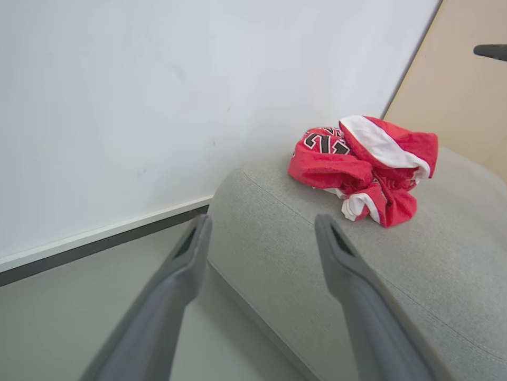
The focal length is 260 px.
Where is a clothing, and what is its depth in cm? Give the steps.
Pixel: (365, 160)
Endpoints: (294, 151), (416, 183)
Span in the image = sqrt((416 - 294)**2 + (183 - 151)**2) = 126 px
Physical span ~ 20.6 cm
Distance from the camera = focal length * physical span / span in the image = 260 * 20.6 / 126 = 42.5 cm
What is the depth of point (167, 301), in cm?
7.0
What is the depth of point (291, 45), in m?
0.71
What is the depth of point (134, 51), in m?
0.45
